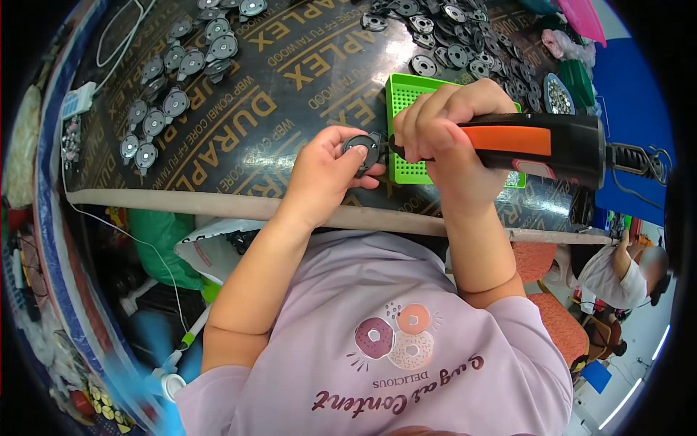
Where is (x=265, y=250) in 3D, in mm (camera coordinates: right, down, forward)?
(-83, 31, 233)

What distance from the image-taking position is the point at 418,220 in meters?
0.31

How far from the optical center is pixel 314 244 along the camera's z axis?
1.288ft

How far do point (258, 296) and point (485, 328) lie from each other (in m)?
0.26

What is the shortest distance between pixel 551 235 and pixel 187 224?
135.1 centimetres

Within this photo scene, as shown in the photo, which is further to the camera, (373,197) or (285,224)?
(373,197)

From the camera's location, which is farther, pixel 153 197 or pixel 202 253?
pixel 202 253

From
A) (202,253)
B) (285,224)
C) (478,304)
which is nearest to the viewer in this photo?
(285,224)

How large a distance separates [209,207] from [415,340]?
1.022 ft

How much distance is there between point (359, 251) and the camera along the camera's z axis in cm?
33.3

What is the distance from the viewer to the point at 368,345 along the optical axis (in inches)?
7.59

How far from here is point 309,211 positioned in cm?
22.1

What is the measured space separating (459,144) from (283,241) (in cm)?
18.7

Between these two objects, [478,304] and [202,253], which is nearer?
[478,304]

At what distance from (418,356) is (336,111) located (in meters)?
0.31

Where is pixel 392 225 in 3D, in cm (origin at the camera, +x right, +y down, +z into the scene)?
(7.0, 0.5, 30.4)

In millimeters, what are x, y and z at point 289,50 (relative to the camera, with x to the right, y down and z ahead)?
(-75, -250, 248)

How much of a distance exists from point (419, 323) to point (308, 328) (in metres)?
0.12

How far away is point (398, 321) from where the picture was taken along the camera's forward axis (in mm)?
218

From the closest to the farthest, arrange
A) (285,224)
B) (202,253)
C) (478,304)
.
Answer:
1. (285,224)
2. (478,304)
3. (202,253)

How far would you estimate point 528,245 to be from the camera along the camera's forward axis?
68.5 centimetres

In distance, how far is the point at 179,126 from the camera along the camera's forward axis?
0.845 ft

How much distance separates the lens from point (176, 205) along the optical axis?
270 mm
